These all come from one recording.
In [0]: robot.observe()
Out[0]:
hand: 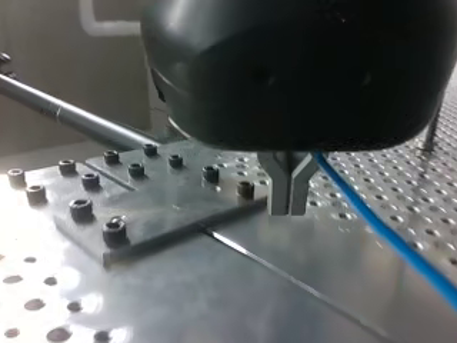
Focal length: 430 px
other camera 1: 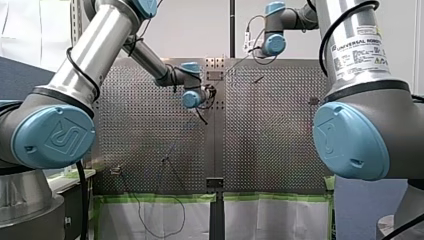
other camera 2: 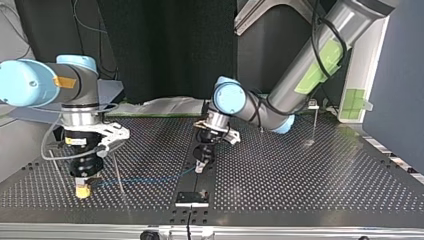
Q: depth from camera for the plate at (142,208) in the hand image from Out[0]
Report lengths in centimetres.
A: 22.3 centimetres.
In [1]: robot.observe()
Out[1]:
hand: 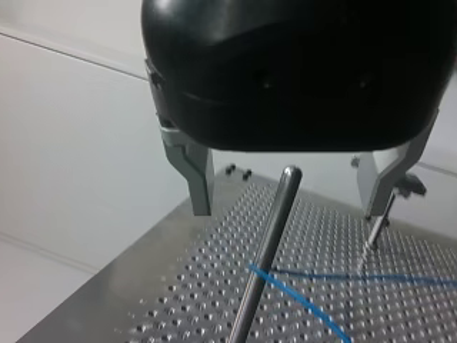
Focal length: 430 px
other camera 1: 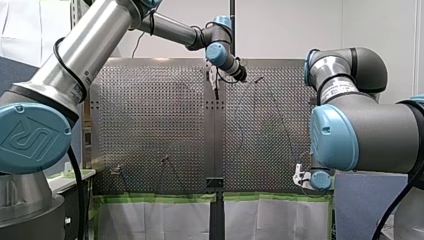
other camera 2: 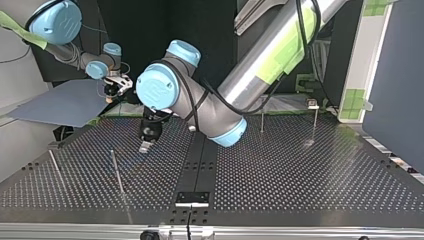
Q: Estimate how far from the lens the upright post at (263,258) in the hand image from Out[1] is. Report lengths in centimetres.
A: 26.6 centimetres.
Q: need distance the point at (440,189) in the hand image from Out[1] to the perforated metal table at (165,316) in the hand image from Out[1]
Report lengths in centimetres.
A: 97.6 centimetres.
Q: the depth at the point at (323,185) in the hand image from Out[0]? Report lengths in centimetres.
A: 27.4 centimetres.
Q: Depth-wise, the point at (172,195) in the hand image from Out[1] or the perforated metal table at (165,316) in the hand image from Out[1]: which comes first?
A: The perforated metal table at (165,316) in the hand image from Out[1].
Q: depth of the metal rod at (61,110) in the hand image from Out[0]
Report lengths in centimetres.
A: 54.3 centimetres.
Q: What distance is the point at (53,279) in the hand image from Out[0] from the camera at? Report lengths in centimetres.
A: 16.9 centimetres.
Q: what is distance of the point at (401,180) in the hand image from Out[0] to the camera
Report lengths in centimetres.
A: 28.6 centimetres.
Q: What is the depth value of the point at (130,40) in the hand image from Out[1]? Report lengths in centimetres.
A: 148.5 centimetres.
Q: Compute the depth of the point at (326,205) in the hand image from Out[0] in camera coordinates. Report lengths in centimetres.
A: 24.4 centimetres.
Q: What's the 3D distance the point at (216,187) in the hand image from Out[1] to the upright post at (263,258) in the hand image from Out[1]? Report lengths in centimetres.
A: 37.0 centimetres.
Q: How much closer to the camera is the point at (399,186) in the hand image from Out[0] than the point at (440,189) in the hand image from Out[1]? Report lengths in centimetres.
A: 82.8 centimetres.
